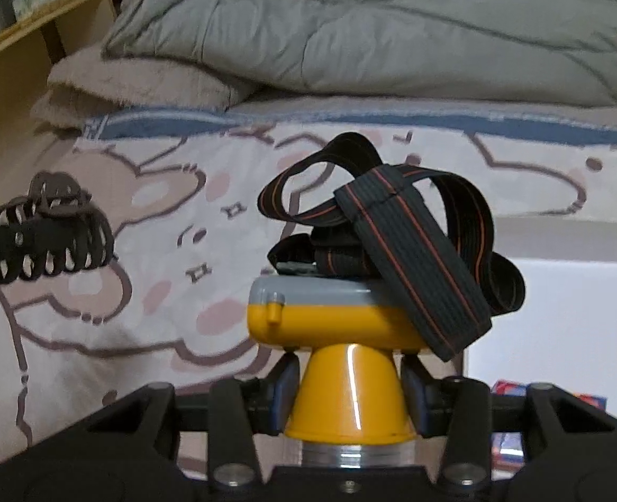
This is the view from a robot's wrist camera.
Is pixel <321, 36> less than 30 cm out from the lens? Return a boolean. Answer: false
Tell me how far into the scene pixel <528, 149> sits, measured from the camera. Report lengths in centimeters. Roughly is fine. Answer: ~43 cm
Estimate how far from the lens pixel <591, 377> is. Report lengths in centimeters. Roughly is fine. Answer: ~23 cm
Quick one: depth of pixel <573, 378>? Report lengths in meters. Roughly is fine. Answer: ~0.24 m
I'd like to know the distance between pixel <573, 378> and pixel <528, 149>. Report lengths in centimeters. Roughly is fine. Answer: ~31 cm
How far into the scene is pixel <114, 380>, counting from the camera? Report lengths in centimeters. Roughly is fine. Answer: ~32 cm
